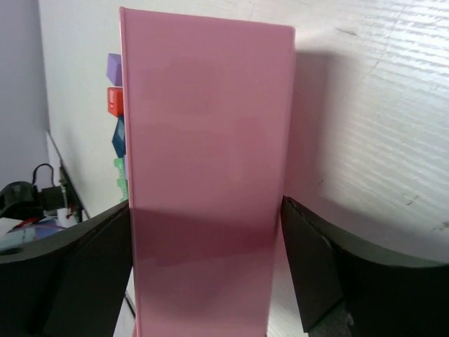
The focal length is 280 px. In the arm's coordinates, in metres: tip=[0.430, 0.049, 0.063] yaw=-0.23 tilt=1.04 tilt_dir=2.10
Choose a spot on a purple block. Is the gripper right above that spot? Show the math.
Purple block: pixel (114, 59)
Going straight down, the gripper lands at: (213, 203)
Error right in the image ≈ -0.240 m
Error up in the image ≈ 0.110 m
Image right, in the arm's axes = (cos(yaw), sin(yaw)) = (cos(-0.23), sin(-0.23)) = (0.974, -0.228)
Image up, in the arm's axes = (-sin(yaw), cos(yaw)) = (0.228, 0.974)
Move = error right * image right + error up * image up = -0.240 * (0.974, -0.228) + 0.110 * (0.228, 0.974) = (-0.209, 0.162) m
Target = tip + move = (0.430, 0.049) + (-0.209, 0.162) = (0.221, 0.211) m
Distance to move = sqrt((-0.209)^2 + 0.162^2) = 0.264 m
Lined up (within 0.02 m)? 0.264 >= 0.02, so no
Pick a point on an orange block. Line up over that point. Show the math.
Orange block: pixel (114, 93)
Going straight down, the gripper lands at: (213, 203)
Error right in the image ≈ -0.205 m
Error up in the image ≈ 0.068 m
Image right, in the arm's axes = (cos(yaw), sin(yaw)) = (cos(-0.23), sin(-0.23)) = (0.974, -0.228)
Image up, in the arm's axes = (-sin(yaw), cos(yaw)) = (0.228, 0.974)
Move = error right * image right + error up * image up = -0.205 * (0.974, -0.228) + 0.068 * (0.228, 0.974) = (-0.184, 0.113) m
Target = tip + move = (0.430, 0.049) + (-0.184, 0.113) = (0.246, 0.162) m
Distance to move = sqrt((-0.184)^2 + 0.113^2) = 0.216 m
Lined up already (within 0.02 m)? 0.216 >= 0.02, so no
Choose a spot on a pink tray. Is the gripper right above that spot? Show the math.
Pink tray: pixel (208, 82)
Going straight down, the gripper lands at: (213, 203)
Error right in the image ≈ 0.018 m
Error up in the image ≈ 0.060 m
Image right, in the arm's axes = (cos(yaw), sin(yaw)) = (cos(-0.23), sin(-0.23)) = (0.974, -0.228)
Image up, in the arm's axes = (-sin(yaw), cos(yaw)) = (0.228, 0.974)
Move = error right * image right + error up * image up = 0.018 * (0.974, -0.228) + 0.060 * (0.228, 0.974) = (0.031, 0.054) m
Target = tip + move = (0.430, 0.049) + (0.031, 0.054) = (0.461, 0.103) m
Distance to move = sqrt(0.031^2 + 0.054^2) = 0.062 m
Lined up (within 0.02 m)? 0.062 >= 0.02, so no
